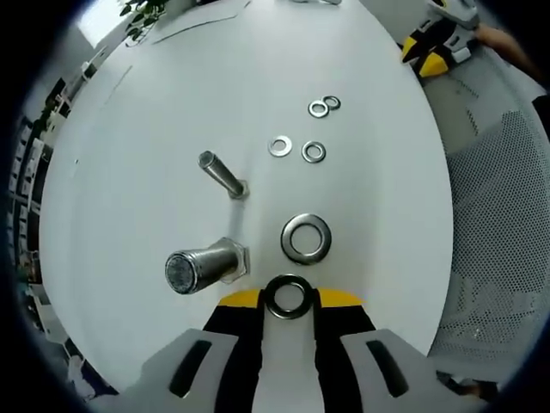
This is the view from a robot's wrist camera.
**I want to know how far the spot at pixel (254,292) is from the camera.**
Somewhere near 4.1 inches.

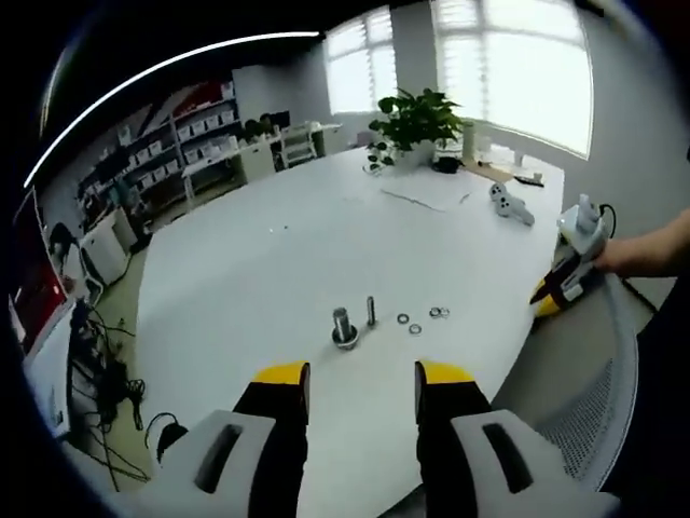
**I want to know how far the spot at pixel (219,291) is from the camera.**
Somewhere near 16.6 inches.

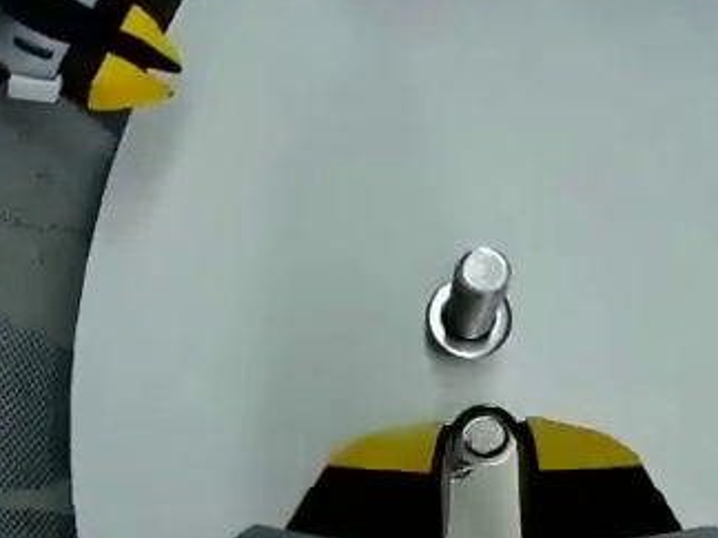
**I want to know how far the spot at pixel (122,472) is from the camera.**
Somewhere near 7.9 inches.

